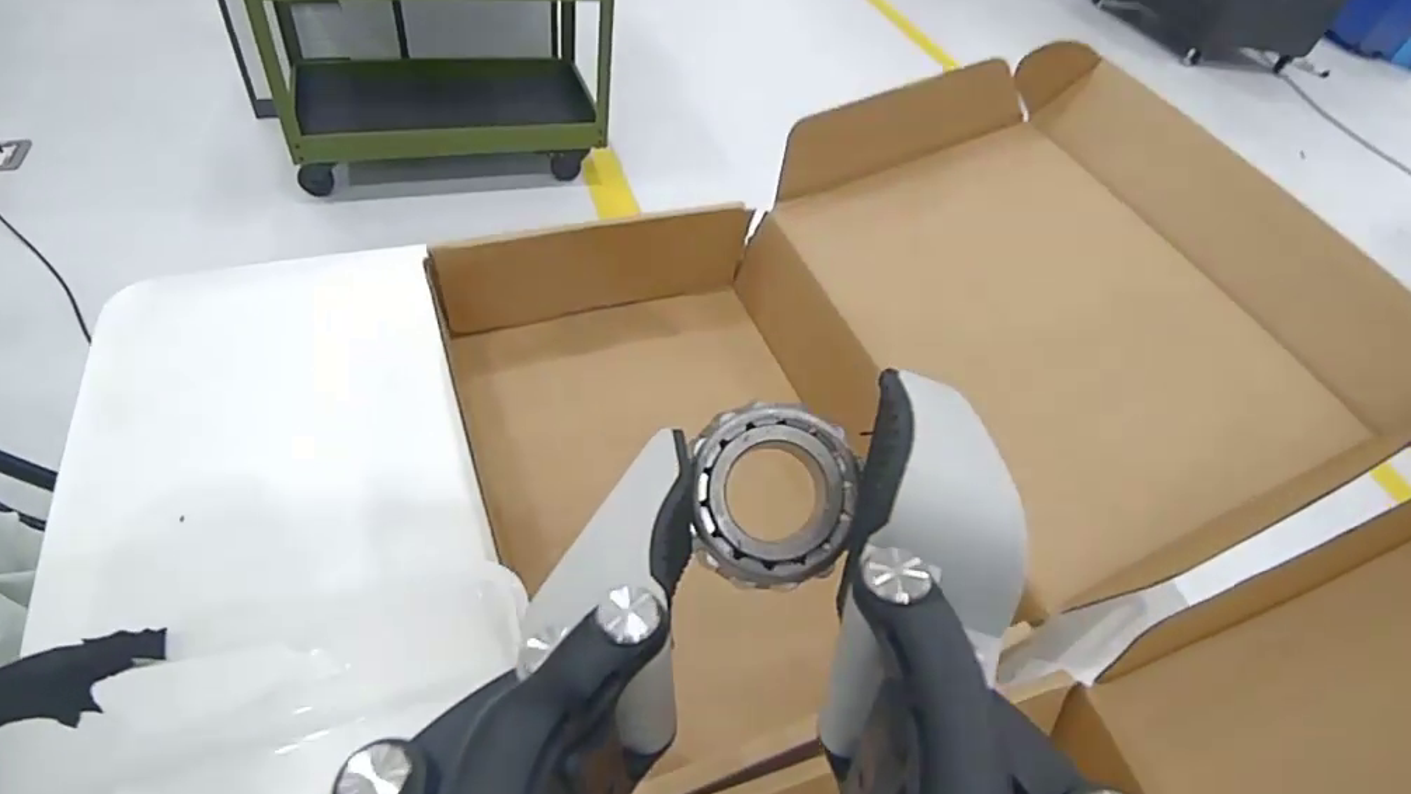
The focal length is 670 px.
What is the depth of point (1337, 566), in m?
0.233
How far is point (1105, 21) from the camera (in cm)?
253.4
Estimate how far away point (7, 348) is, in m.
1.020
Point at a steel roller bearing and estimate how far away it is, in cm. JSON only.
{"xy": [746, 559], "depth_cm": 11.9}
